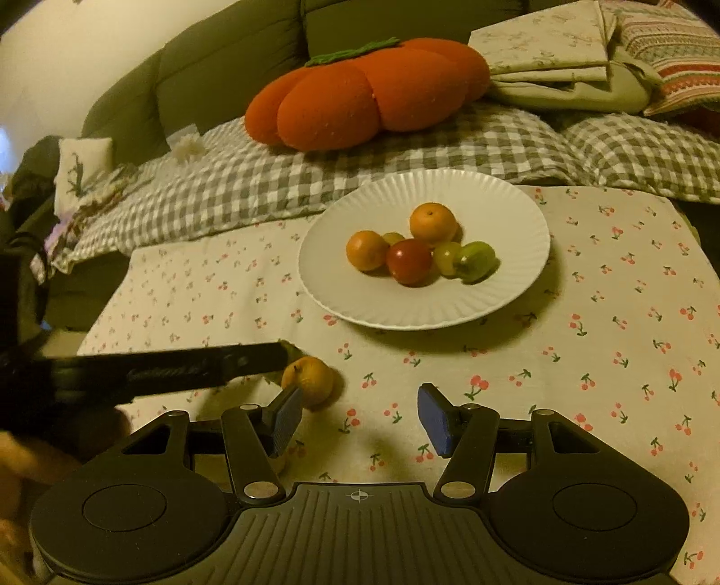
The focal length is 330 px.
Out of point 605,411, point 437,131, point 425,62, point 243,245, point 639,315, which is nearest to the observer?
point 605,411

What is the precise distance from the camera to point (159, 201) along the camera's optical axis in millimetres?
481

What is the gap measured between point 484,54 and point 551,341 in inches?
21.56

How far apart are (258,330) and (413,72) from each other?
1.065 ft

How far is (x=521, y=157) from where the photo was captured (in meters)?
0.32

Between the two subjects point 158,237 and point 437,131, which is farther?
point 158,237

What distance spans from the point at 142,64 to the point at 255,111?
41.29 inches

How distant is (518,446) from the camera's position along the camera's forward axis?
83 mm

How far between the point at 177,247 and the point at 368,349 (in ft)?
1.27

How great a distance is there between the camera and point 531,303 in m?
0.24

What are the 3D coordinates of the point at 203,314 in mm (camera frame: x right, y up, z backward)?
(-172, -3, -338)

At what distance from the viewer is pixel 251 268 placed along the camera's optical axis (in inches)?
14.12

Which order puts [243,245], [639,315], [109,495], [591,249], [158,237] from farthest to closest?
1. [158,237]
2. [243,245]
3. [591,249]
4. [639,315]
5. [109,495]

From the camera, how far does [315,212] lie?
0.40m

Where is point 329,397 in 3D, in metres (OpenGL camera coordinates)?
(-0.023, -0.061, -0.234)

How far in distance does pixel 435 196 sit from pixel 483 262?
4.83 inches

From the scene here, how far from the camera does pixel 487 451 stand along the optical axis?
0.07 m

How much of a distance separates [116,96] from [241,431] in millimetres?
1488

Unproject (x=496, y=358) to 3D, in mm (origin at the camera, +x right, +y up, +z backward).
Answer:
(92, -32, -215)

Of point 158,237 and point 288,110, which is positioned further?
point 158,237

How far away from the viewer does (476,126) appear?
0.36 m

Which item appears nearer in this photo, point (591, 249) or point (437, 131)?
point (591, 249)

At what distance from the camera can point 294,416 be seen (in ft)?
0.38
